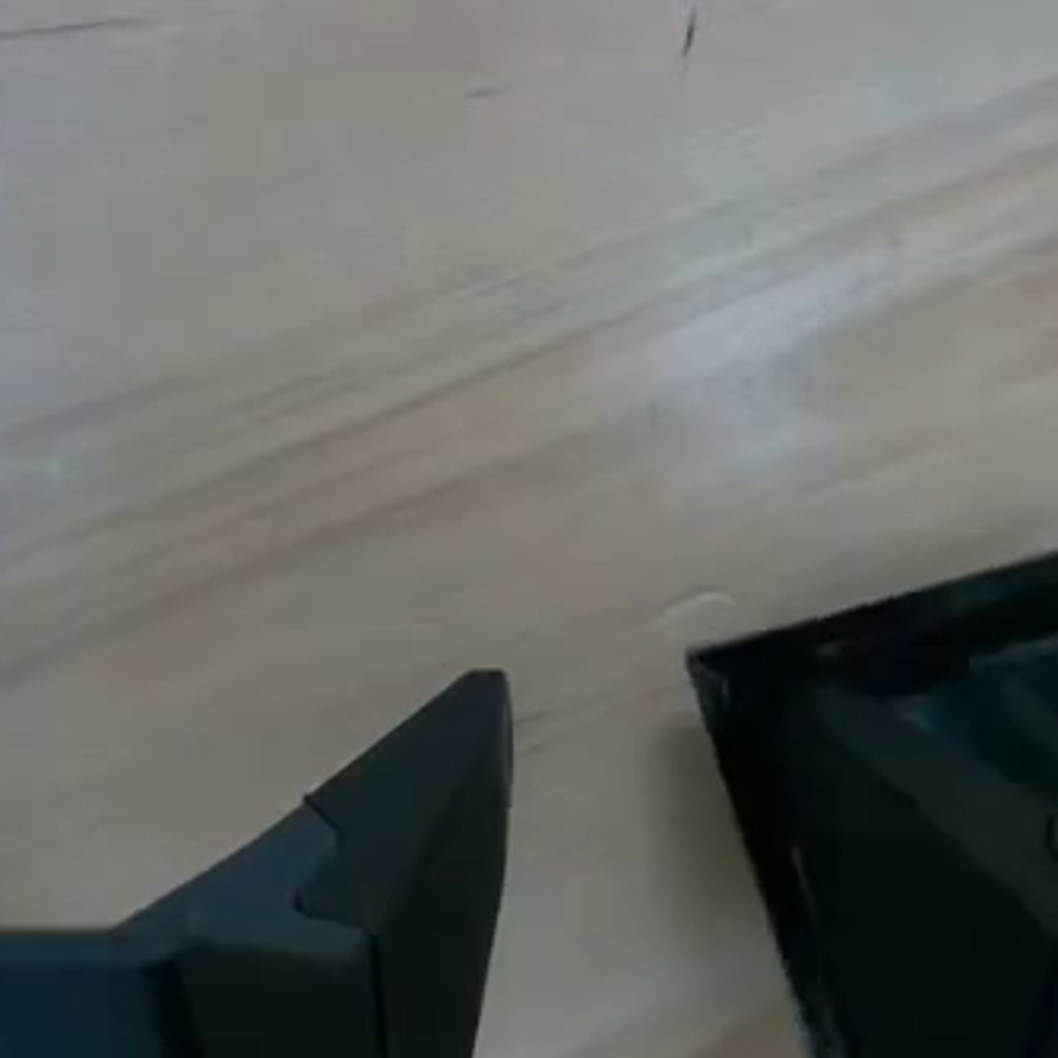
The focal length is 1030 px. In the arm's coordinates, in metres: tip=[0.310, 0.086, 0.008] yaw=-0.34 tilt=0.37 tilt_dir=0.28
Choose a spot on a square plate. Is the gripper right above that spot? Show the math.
Square plate: at (1056, 733)
Where the gripper would land: (649, 717)
Gap right in the image ≈ 0.042 m
Gap up in the image ≈ -0.001 m
Image right, in the arm's axes = (cos(yaw), sin(yaw)) = (cos(-0.34), sin(-0.34)) = (0.943, -0.333)
Image up, in the arm's axes = (-sin(yaw), cos(yaw)) = (0.333, 0.943)
Move = gap right × image right + gap up × image up = 0.042 × (0.943, -0.333) + (-0.001) × (0.333, 0.943) = (0.039, -0.015) m
Target = tip + move = (0.310, 0.086) + (0.039, -0.015) = (0.349, 0.071) m
Distance to move = √(0.039² + (-0.015)²) = 0.042 m
Lined up (within 0.02 m)? 0.042 ≥ 0.02, so no
